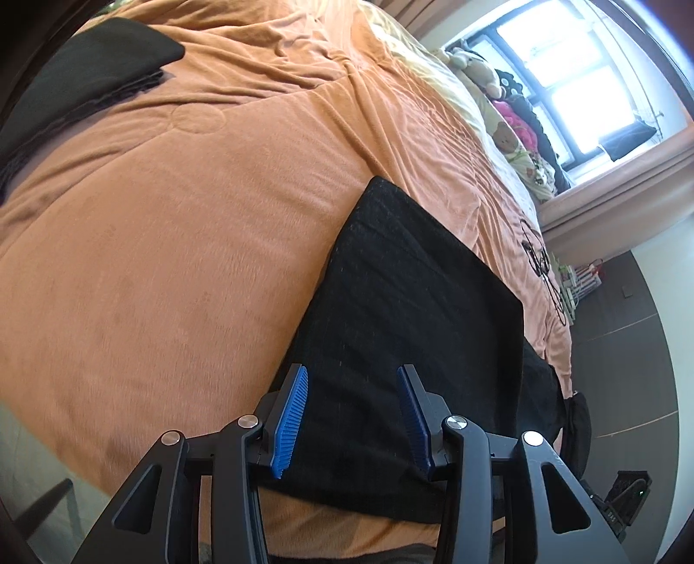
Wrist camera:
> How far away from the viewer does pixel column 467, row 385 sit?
22.1 cm.
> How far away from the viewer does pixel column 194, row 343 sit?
12.2 cm.
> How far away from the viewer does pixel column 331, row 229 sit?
21.6 cm.
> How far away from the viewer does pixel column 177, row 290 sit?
12.5 cm.
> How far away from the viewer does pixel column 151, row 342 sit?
10.6 cm.
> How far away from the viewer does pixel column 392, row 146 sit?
33.8 cm.
